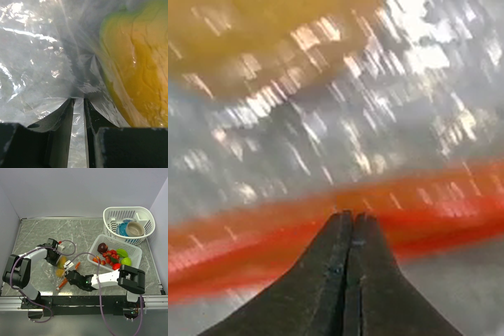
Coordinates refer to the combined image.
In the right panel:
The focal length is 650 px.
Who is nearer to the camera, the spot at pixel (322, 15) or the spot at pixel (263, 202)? The spot at pixel (322, 15), it seems.
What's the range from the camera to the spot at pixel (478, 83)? 7.4 inches or so.
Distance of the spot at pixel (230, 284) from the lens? 7.3 inches from the camera.
